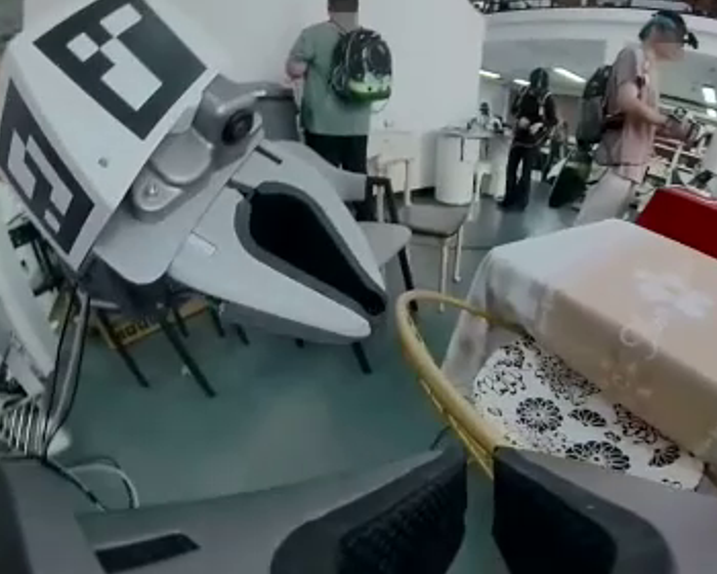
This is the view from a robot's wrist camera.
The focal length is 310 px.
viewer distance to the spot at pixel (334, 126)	178.4 centimeters
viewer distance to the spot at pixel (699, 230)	68.8 centimeters
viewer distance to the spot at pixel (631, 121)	95.5 centimeters
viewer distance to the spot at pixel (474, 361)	68.4 centimeters
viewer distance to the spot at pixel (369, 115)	186.3 centimeters
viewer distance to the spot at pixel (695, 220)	70.2 centimeters
